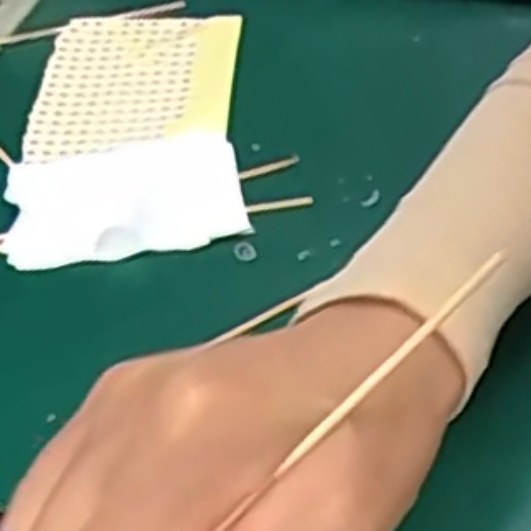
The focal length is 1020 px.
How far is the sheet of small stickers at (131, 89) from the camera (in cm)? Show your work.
Endpoints: (37, 92), (233, 89)
Actual span ≈ 9.1 cm
Apparent span = √((233 - 37)² + (92 - 89)²) = 196 px
Distance from the camera = focal length × actual span / apparent span = 1020 × 9.1 / 196 = 47.4 cm
